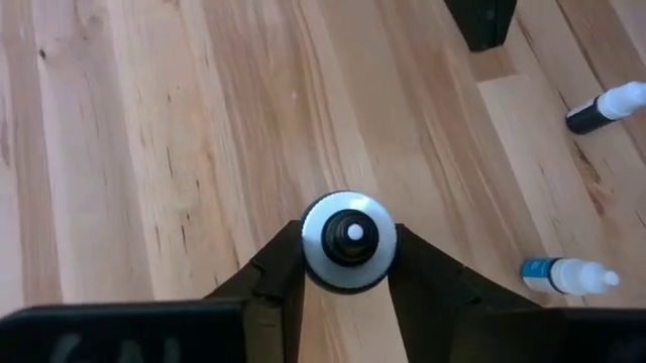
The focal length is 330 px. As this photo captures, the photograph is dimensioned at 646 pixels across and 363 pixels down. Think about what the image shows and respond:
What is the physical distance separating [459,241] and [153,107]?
19.8 cm

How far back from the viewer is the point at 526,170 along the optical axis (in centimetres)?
20.6

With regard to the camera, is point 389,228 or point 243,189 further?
point 243,189

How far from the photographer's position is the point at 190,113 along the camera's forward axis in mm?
195

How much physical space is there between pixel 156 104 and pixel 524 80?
24.0cm

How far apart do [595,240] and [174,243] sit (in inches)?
9.81

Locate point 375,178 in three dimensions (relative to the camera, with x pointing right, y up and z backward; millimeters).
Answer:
(30, 3, -196)

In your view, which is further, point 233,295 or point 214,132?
point 214,132

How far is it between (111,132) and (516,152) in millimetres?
248

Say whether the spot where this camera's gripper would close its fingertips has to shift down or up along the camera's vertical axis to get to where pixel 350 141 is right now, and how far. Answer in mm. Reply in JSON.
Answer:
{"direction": "up", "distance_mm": 45}

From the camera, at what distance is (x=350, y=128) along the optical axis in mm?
202

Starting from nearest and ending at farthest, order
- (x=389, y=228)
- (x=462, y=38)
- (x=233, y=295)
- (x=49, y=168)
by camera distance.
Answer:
(x=233, y=295) < (x=389, y=228) < (x=49, y=168) < (x=462, y=38)

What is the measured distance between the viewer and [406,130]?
205 mm

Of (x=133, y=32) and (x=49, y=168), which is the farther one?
(x=133, y=32)

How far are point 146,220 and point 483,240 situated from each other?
19.3 cm

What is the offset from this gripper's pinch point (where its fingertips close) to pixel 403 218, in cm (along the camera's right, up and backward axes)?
(3.5, -0.1, -8.2)

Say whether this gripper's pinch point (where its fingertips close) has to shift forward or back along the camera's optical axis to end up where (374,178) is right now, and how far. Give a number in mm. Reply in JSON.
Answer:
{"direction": "forward", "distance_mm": 86}

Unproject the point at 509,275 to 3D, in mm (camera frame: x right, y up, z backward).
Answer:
(107, -53, -189)

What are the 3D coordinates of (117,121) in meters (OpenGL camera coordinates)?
(-0.122, 0.037, -0.190)

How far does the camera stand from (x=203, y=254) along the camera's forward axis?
0.177 meters

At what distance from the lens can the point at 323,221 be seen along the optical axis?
0.093 m

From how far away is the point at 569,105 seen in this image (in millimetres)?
221

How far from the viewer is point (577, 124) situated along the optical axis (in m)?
0.210

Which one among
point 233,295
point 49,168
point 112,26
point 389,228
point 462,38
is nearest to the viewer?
point 233,295

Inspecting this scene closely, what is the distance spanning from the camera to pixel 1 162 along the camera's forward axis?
0.585 feet

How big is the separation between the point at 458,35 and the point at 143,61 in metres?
0.209

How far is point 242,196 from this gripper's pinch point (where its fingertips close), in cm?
9.7
